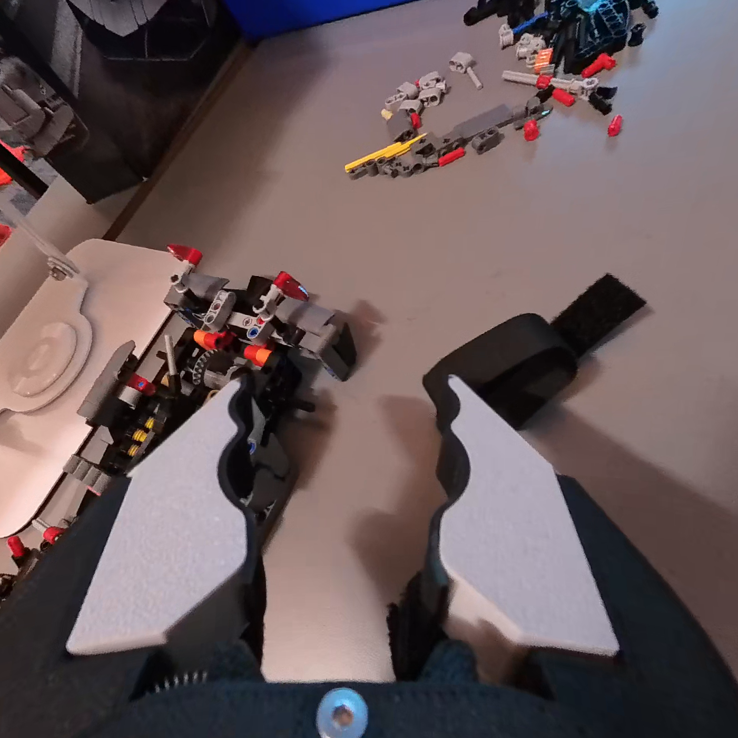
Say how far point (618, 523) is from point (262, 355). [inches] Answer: roughly 6.7 in
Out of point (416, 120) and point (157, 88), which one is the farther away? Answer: point (157, 88)
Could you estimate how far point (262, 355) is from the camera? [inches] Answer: roughly 8.6 in
